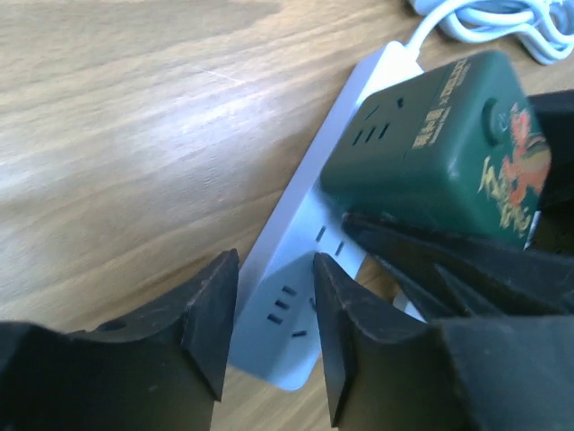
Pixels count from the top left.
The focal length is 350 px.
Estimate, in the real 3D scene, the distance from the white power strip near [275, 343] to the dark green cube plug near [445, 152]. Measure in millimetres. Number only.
96
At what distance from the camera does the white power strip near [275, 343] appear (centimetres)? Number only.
14.3
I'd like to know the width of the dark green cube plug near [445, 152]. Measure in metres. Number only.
0.074
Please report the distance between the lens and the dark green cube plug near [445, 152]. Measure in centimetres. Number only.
9.6
